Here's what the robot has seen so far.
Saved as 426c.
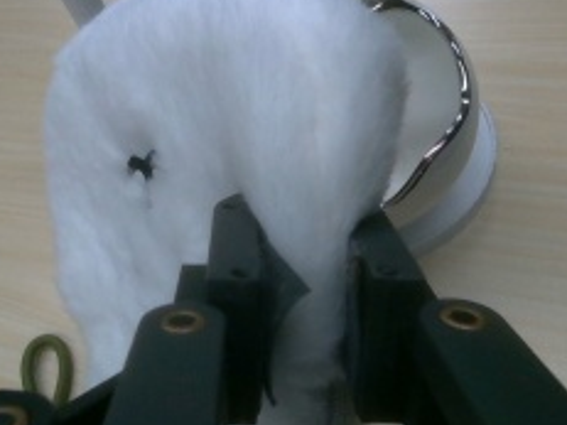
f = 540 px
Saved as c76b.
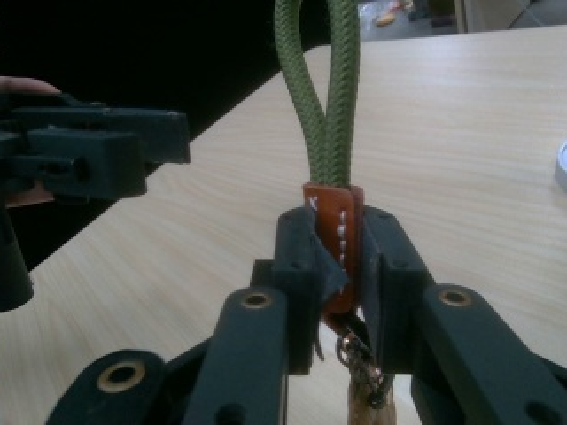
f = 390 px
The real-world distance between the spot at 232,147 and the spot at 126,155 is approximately 13.4 inches.
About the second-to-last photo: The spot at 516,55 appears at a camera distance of 14.9 inches.
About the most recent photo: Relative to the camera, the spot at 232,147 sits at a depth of 18.9 inches.
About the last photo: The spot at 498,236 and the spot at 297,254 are 8.0 inches apart.
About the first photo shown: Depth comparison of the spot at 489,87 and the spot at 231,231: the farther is the spot at 489,87.
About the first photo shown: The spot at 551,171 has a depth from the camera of 12.8 inches.
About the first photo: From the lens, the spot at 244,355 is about 3.0 inches away.
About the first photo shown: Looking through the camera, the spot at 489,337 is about 2.7 inches away.
